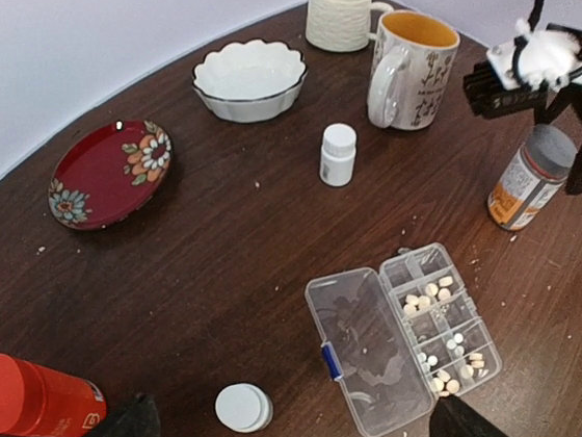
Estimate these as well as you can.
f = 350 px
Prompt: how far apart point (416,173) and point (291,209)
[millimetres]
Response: Around 142 mm

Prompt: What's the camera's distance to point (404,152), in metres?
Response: Around 0.38 m

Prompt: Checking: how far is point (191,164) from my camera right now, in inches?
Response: Around 15 in

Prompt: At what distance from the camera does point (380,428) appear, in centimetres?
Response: Around 23 cm

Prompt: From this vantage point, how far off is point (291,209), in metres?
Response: Around 0.34 m

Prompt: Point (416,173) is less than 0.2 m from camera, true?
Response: No

